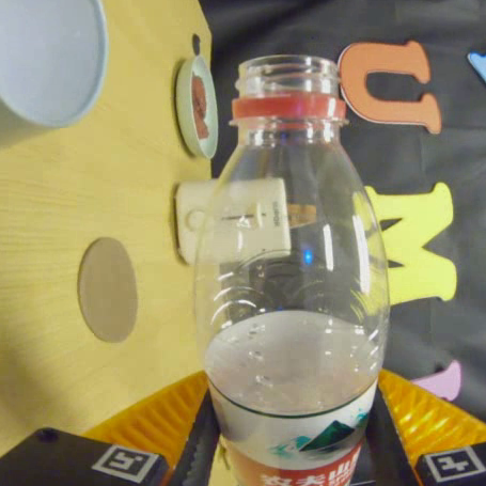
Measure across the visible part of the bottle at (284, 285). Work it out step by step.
True span ≈ 5.6 cm
Edges: (194, 285), (387, 285)
Span in the image = 387 - 194 = 193 px
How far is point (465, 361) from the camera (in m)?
0.888
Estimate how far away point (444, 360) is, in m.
0.875
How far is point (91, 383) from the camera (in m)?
0.230
